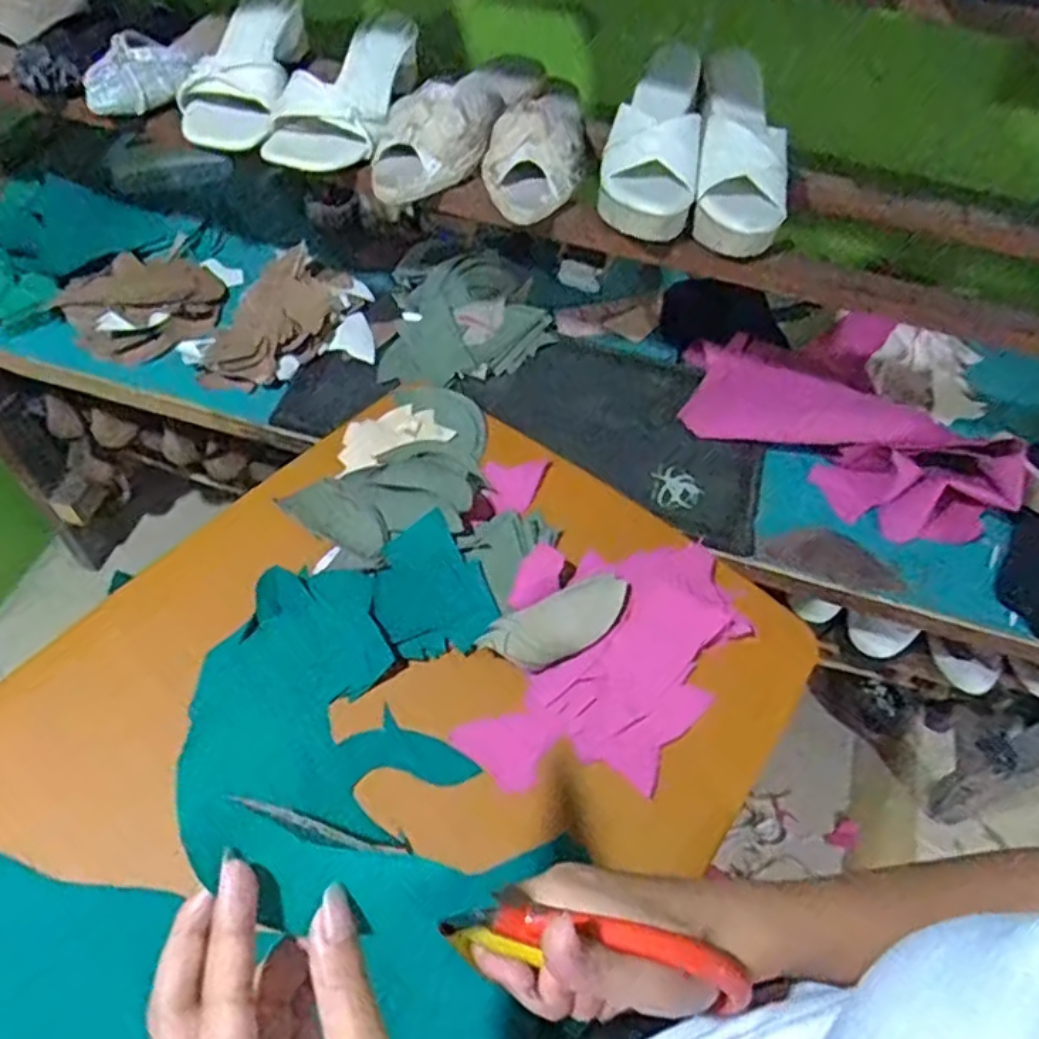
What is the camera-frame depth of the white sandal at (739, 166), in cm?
72.5
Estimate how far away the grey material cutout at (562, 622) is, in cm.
61.7
